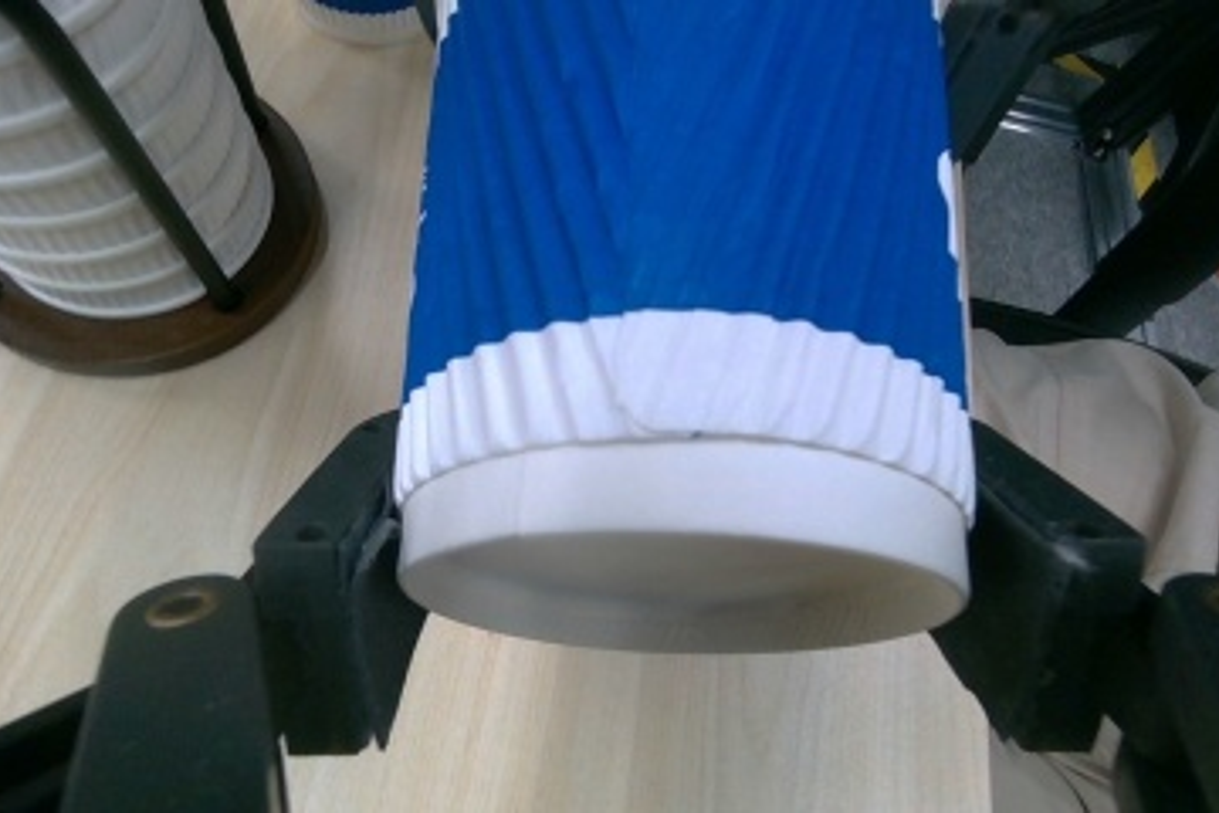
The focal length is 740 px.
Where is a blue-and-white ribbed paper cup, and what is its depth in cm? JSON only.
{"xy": [685, 486], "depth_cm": 5.7}
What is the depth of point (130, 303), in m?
0.201
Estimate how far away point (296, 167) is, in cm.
23.3
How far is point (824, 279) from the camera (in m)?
0.062
